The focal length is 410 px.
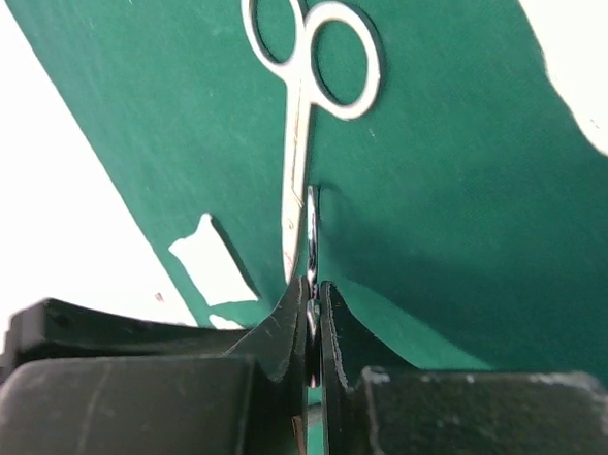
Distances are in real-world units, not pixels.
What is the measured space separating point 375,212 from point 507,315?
48mm

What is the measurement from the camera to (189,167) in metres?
0.238

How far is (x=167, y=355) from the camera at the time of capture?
0.189 m

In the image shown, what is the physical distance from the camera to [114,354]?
0.171 metres

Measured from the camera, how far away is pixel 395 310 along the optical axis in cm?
14.7

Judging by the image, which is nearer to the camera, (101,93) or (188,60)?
(188,60)

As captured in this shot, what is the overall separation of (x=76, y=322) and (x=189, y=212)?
0.413ft

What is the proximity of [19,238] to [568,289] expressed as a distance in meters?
0.571

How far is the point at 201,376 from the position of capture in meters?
0.033

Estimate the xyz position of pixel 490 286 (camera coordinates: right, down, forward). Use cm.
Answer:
(5.0, 1.6, 10.5)

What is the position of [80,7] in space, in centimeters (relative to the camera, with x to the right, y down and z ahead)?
(-13.0, -12.8, 24.2)

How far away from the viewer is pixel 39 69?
442 millimetres

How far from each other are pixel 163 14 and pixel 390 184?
0.402ft

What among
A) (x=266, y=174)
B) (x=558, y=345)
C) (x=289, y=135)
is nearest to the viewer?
(x=558, y=345)

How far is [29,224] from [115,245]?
108mm

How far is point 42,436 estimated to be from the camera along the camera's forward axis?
0.030m

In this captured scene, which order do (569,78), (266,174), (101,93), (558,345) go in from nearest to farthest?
(569,78) → (558,345) → (266,174) → (101,93)

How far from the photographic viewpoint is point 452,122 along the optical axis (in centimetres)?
9.0

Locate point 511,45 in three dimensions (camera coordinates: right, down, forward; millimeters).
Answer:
(38, -33, 73)

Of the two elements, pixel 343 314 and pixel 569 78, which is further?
pixel 343 314

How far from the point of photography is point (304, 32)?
109 mm

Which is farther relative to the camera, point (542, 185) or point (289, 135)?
point (289, 135)

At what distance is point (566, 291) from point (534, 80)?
4.7 cm
